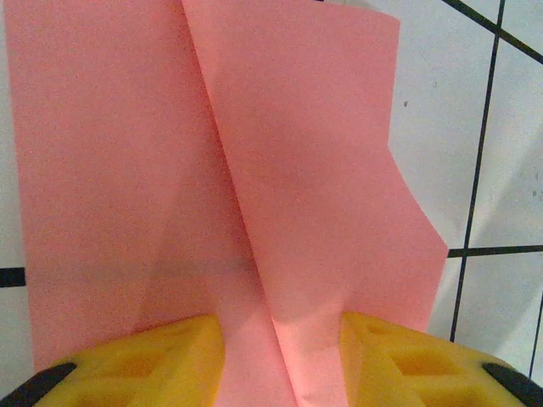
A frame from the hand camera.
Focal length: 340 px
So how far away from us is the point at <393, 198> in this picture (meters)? about 0.114 m
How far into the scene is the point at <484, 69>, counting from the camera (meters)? about 0.131 m
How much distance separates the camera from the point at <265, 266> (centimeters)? about 9.1 cm
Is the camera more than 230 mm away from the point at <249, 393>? no
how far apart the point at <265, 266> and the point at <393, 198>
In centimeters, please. about 5.2 cm
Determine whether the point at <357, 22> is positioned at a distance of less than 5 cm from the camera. no
